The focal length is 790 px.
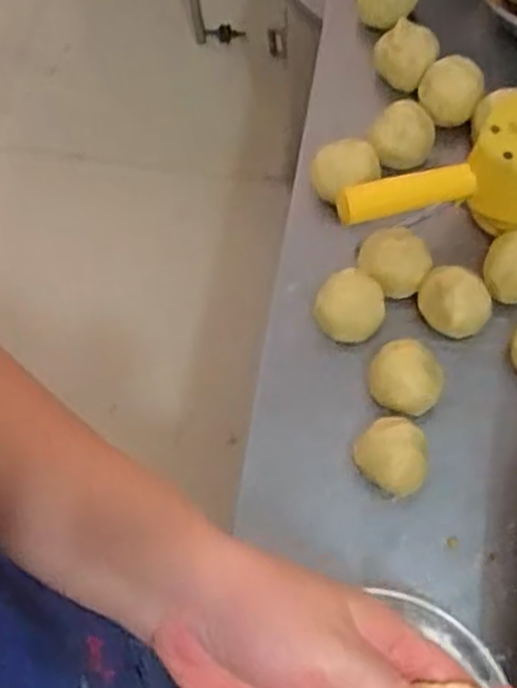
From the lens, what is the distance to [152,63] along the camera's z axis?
1.795m

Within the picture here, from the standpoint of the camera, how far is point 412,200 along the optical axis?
62.6cm

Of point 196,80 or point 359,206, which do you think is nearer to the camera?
point 359,206

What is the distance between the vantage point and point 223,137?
1755 mm

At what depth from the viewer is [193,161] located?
1.762 meters

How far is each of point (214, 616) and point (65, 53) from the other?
175.7 centimetres

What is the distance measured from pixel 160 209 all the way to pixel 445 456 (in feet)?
4.123

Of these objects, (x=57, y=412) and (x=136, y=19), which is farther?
(x=136, y=19)

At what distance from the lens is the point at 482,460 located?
0.608 meters

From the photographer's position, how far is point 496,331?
2.154ft

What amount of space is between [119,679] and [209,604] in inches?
5.91

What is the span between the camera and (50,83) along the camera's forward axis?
1829 millimetres

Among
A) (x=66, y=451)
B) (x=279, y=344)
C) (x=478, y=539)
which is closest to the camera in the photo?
(x=66, y=451)

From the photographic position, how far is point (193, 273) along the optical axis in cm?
172.2

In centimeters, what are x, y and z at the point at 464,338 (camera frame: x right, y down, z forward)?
(17.0, -0.3, 64.5)

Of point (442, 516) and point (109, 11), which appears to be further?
point (109, 11)

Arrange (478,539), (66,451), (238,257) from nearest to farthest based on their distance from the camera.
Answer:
(66,451), (478,539), (238,257)

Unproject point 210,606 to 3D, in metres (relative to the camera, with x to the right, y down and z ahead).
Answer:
(-0.018, 0.099, 0.289)

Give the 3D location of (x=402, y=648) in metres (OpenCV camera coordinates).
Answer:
(0.056, 0.118, 0.293)

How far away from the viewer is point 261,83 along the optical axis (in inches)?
69.51

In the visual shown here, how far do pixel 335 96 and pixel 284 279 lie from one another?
0.644 ft

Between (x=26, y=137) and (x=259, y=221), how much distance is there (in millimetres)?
581

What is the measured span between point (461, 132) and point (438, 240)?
10.5 cm
